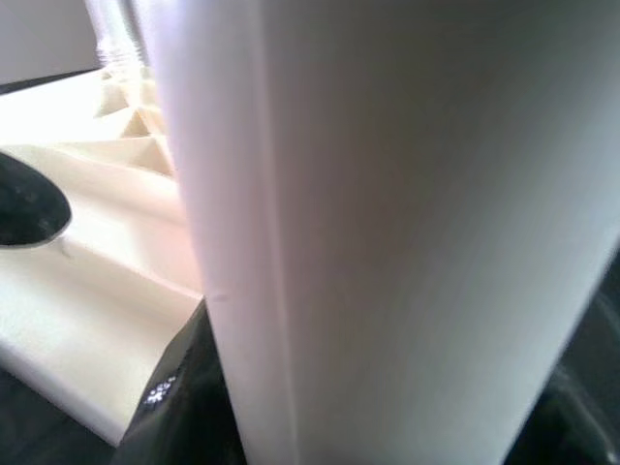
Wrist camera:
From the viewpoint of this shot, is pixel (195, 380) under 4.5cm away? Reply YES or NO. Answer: NO
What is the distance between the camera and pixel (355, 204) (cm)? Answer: Around 5cm
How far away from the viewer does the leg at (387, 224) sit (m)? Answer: Around 0.05m
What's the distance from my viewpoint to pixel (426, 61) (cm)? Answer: Around 4cm
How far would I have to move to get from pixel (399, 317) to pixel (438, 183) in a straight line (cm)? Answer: Around 2cm
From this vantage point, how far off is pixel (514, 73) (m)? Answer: Around 0.04m
